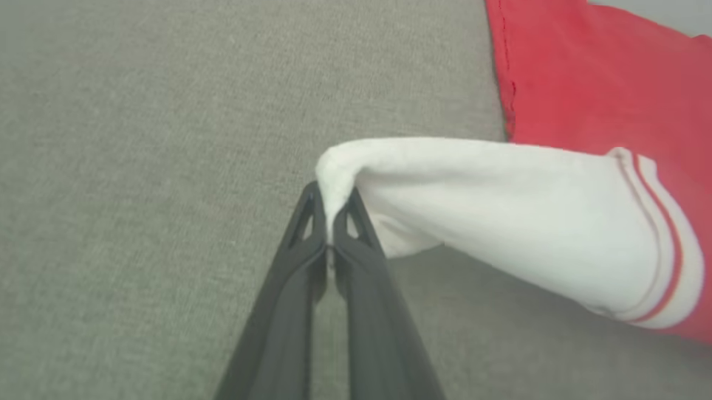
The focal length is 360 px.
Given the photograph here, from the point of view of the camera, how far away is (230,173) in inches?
7.18

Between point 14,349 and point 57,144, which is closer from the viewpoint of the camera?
point 14,349

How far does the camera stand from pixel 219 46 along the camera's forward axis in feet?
0.737

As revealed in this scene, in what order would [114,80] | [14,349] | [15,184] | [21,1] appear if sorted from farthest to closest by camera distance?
[21,1]
[114,80]
[15,184]
[14,349]

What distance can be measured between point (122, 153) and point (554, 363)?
0.749 ft

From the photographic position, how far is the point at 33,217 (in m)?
0.159

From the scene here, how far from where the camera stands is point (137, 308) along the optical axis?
151 millimetres

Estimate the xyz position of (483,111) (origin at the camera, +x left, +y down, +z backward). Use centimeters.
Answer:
(-8.1, -5.7, -22.9)

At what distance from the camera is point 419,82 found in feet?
0.768

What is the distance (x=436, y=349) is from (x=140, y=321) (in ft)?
0.407

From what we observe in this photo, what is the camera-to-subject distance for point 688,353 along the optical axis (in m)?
0.178

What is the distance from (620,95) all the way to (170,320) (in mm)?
326

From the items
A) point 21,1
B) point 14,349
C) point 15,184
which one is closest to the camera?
point 14,349

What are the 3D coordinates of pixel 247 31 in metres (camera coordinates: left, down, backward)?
(0.074, -0.115, -0.236)

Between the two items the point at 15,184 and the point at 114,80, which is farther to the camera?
the point at 114,80

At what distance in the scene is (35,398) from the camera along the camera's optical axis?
0.436ft

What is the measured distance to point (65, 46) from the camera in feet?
0.684

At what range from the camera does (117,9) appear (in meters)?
0.232

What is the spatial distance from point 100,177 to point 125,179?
1.2 cm

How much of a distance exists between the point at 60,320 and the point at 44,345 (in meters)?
0.010

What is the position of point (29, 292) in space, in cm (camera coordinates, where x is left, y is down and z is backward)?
(13.6, 3.9, -14.6)

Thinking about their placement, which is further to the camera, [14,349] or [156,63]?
[156,63]

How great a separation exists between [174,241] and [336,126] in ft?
0.335
